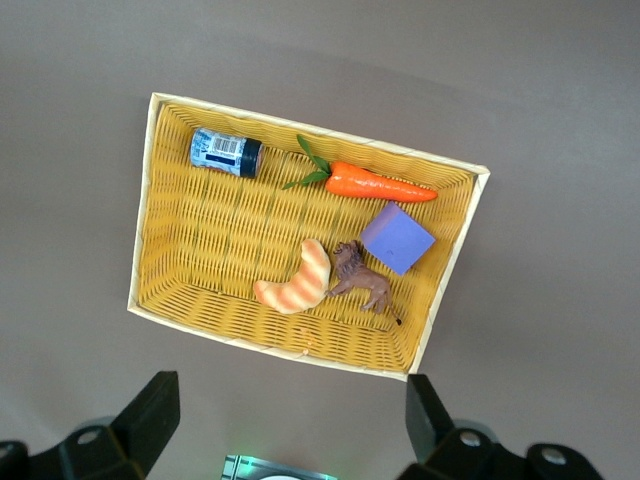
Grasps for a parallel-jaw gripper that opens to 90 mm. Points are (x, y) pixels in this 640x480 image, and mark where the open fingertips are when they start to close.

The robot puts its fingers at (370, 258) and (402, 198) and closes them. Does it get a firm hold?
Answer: Yes

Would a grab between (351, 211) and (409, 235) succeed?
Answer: No

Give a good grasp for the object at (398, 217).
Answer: [[373, 210], [421, 257]]

